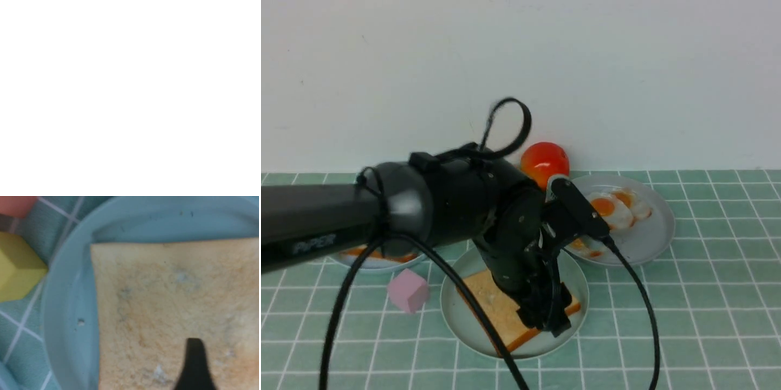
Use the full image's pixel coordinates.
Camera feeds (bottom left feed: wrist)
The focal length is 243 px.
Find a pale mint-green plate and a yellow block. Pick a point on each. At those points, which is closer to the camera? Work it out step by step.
Pale mint-green plate: at (69, 303), depth ≈ 18.8 cm
Yellow block: at (7, 268), depth ≈ 16.0 cm
Comparison: 16.0 < 18.8
Answer: yellow block
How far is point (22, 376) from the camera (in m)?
0.210
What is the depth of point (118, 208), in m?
0.162
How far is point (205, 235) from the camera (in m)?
0.165
